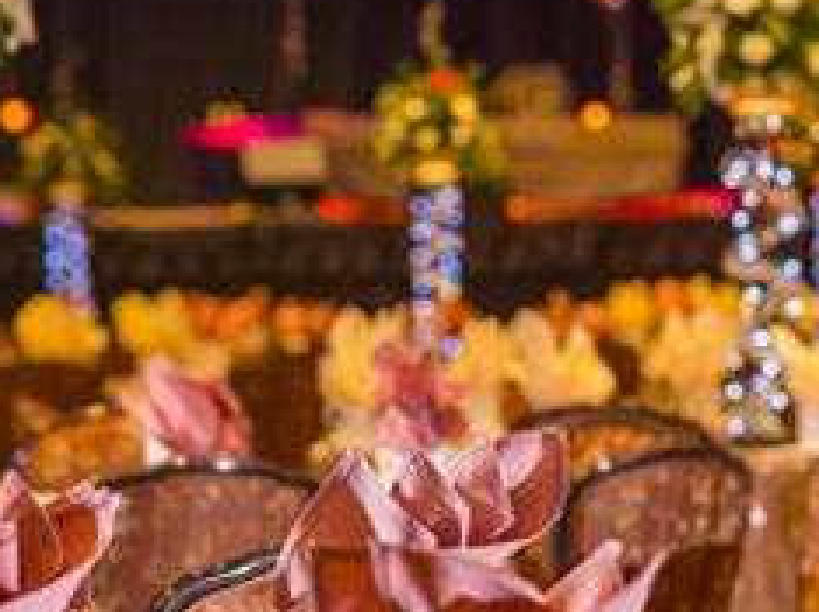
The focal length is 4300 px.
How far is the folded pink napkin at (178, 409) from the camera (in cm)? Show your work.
Edge pixels: (123, 409), (244, 410)
Actual span ≈ 19.1 cm
Span in the image = √((244 − 123)² + (410 − 409)²) = 121 px
Distance = focal length × actual span ÷ span in the image = 4300 × 19.1 ÷ 121 = 678.8 cm
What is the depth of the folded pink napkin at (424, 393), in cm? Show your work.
Edge pixels: (397, 335), (397, 451)
Actual span ≈ 19.2 cm
Span in the image = 451 − 335 = 116 px
Distance = focal length × actual span ÷ span in the image = 4300 × 19.2 ÷ 116 = 711.7 cm
